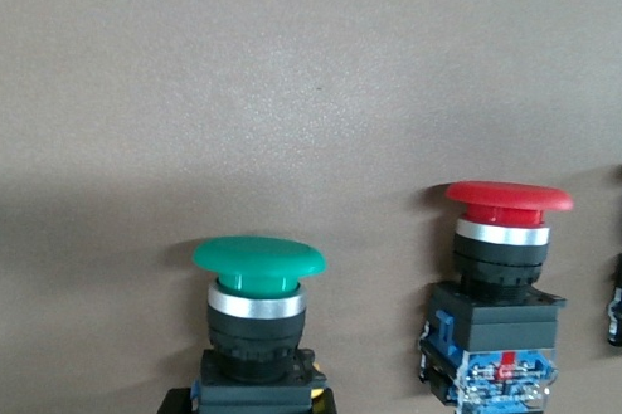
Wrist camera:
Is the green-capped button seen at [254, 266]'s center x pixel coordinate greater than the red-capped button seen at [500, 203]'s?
no
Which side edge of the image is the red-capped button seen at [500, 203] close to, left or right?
right
